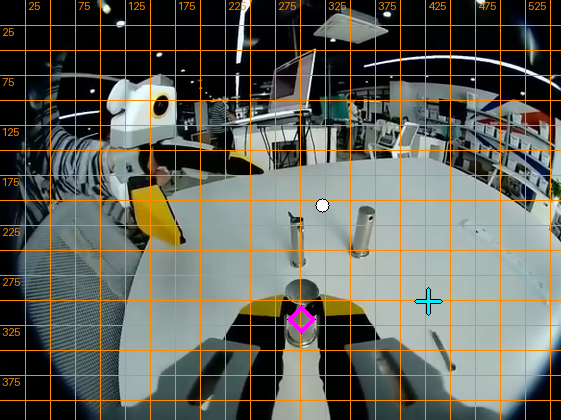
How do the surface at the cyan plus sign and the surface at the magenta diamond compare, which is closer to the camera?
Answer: surface at the magenta diamond
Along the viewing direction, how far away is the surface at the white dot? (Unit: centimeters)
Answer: 34.1
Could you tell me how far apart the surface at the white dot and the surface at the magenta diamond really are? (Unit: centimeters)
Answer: 25.4
